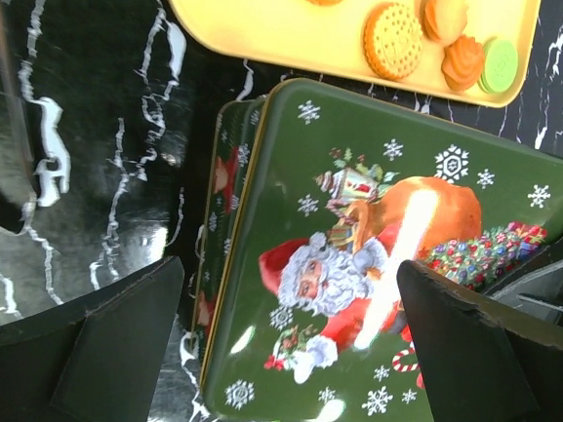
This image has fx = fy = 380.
pixel [277, 195] distance from lens - 16.5 centimeters
farther of pixel [339, 285] and the orange tray @ [264, 29] - The orange tray @ [264, 29]
pixel [539, 212] distance from the orange tray @ [264, 29] - 18.1 centimeters
pixel [460, 323] z distance from camera - 9.6 centimeters
depth of pixel [539, 212] - 19.0 centimeters
pixel [42, 11]–pixel [460, 323] distance - 21.3 centimeters
